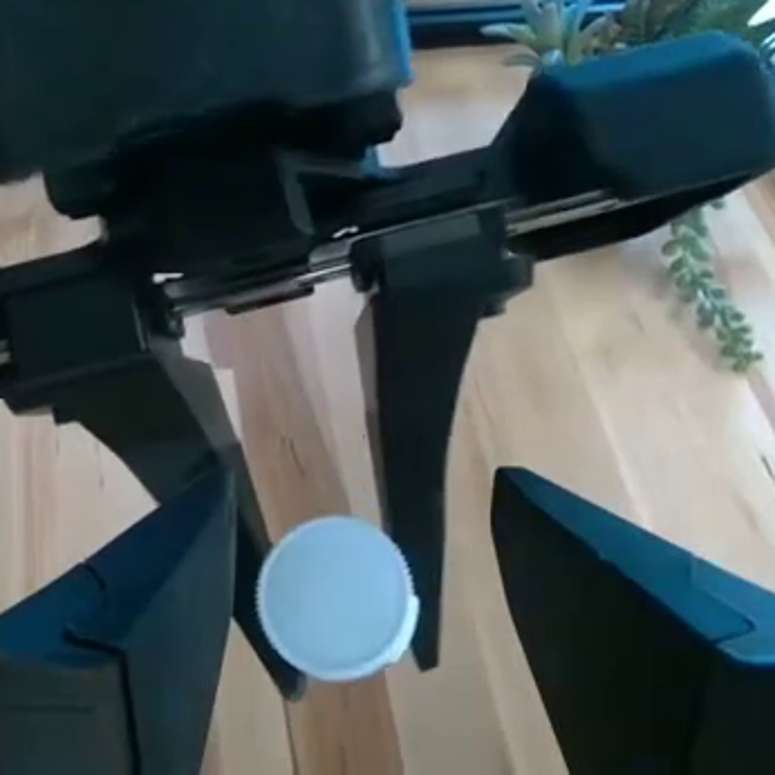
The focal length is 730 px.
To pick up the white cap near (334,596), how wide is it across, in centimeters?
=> 2.5 centimeters.
